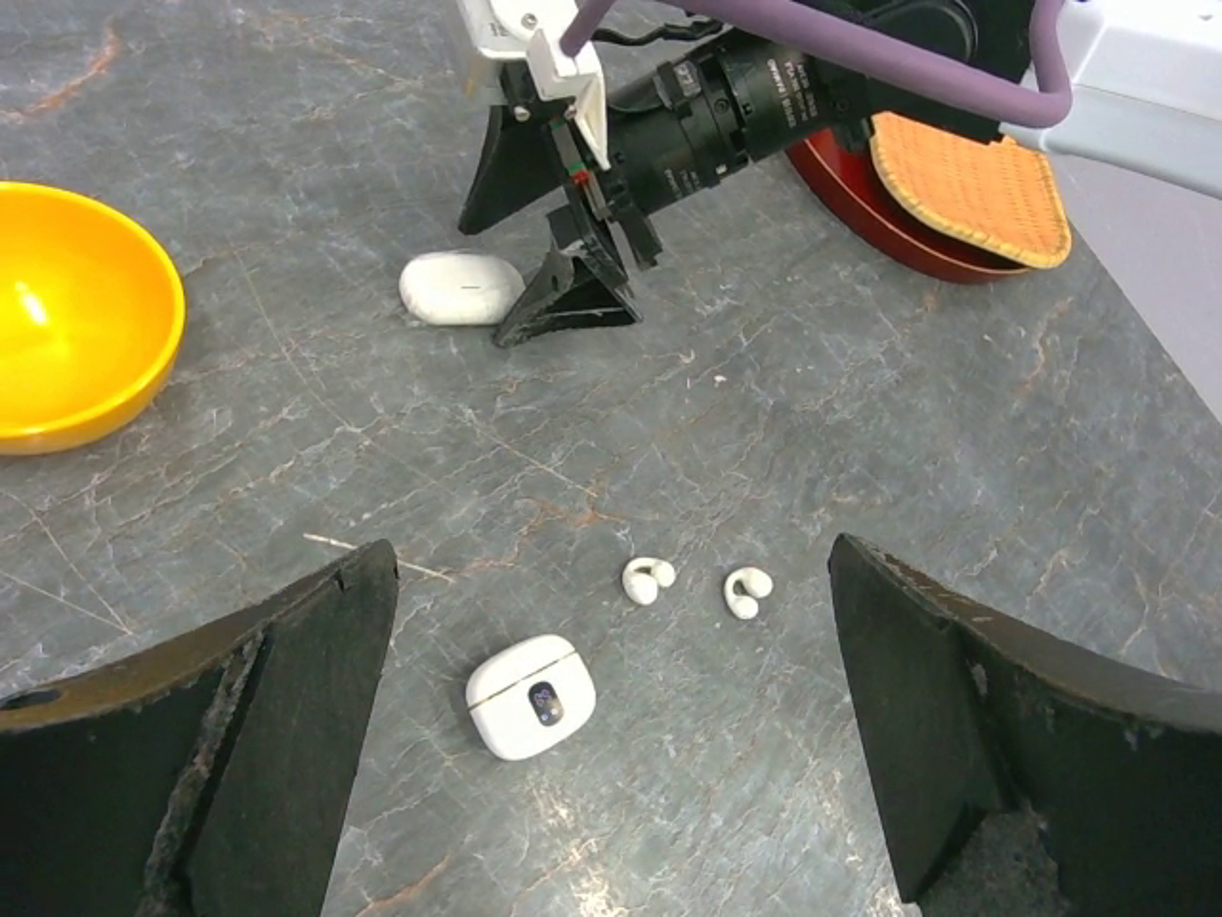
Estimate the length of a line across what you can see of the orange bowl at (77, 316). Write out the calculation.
Actual size ≈ 9.9 cm
Edges: (93, 199), (93, 440)
Apparent size = 440 - 199 = 241 px
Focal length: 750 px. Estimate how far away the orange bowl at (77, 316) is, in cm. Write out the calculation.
Depth = focal length × actual size / apparent size = 750 × 9.9 / 241 = 30.8 cm
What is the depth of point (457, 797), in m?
0.311
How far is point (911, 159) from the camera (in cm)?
62.3
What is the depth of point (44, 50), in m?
0.387
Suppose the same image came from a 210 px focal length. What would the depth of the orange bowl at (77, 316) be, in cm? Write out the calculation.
Depth = focal length × actual size / apparent size = 210 × 9.9 / 241 = 8.6 cm
